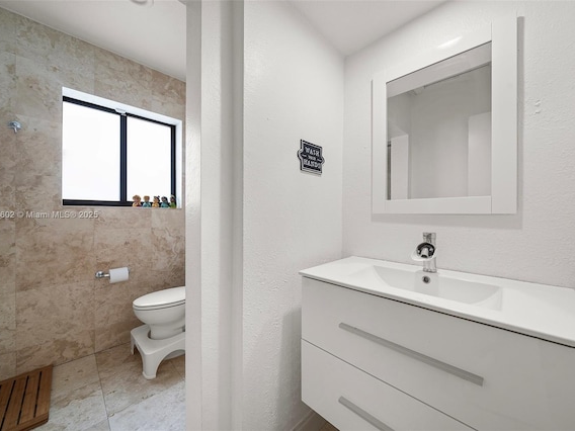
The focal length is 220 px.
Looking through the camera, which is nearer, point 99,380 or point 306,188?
point 306,188

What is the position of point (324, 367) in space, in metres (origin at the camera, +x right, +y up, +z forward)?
(0.14, -0.59, 0.85)

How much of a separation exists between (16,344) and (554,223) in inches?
114

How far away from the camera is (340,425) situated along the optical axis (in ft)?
2.62

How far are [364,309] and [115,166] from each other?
2.37 metres

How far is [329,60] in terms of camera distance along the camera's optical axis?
49.5 inches

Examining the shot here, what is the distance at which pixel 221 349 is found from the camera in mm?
895

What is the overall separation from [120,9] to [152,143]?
1061 mm

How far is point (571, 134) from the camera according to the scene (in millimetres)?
730

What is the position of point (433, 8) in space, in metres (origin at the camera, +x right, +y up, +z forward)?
(0.69, 0.97, 1.02)

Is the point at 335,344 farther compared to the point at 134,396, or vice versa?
the point at 134,396

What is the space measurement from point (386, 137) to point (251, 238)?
88 centimetres

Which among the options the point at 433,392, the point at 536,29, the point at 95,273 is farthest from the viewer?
the point at 95,273

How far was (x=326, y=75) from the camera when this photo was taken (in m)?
1.24

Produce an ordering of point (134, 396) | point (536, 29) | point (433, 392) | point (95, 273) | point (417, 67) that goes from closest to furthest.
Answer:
point (433, 392) → point (536, 29) → point (417, 67) → point (134, 396) → point (95, 273)

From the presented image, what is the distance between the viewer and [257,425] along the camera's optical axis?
0.91m

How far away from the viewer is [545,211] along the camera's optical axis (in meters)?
0.77

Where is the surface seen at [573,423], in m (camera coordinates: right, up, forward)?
(0.57, -0.42, 0.43)

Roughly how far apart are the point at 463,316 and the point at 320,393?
0.63 m

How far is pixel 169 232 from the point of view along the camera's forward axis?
7.06 ft

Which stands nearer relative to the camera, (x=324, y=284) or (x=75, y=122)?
(x=324, y=284)

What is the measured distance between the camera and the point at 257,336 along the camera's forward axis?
0.92 metres

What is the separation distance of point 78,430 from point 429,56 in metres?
2.50
